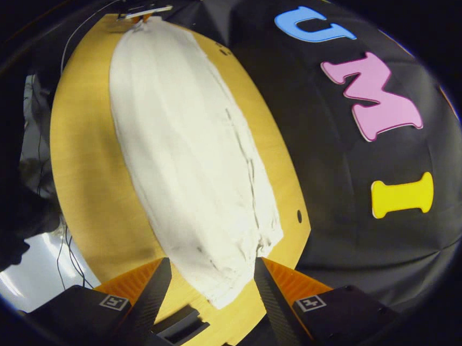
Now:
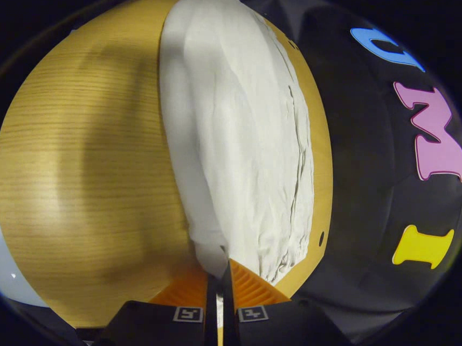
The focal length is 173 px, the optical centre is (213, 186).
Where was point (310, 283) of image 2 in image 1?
[308, 254]
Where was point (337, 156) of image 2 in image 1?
[288, 145]
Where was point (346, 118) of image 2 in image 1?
[286, 109]
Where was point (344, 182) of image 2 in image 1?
[302, 164]
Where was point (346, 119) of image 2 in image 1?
[287, 111]
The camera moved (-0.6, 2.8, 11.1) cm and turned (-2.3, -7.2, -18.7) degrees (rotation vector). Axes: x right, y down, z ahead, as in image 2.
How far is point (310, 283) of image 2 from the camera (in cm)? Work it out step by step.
Match in image 1: (308, 254)
Lens distortion: too large to triangulate
Estimated depth ≈ 55.6 cm
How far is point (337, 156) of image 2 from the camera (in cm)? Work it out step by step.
Match in image 1: (288, 145)
Lens distortion: too large to triangulate
Estimated depth ≈ 54.7 cm
